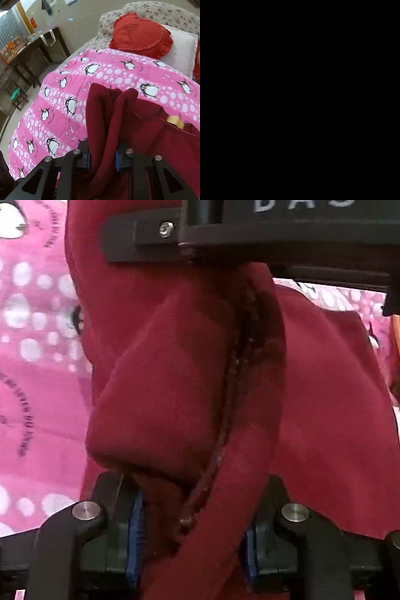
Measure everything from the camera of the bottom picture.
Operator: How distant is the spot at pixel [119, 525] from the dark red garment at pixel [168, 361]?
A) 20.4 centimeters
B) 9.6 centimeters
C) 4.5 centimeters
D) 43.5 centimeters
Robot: C)
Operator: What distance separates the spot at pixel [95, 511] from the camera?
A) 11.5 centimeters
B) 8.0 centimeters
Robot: B)
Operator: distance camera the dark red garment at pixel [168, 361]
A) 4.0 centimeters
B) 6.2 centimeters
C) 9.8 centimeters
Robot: C)
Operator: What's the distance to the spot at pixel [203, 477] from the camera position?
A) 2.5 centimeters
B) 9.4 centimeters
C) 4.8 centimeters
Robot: B)
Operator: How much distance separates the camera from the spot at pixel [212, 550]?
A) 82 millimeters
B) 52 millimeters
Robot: A)
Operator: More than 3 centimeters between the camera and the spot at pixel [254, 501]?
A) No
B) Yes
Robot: B)
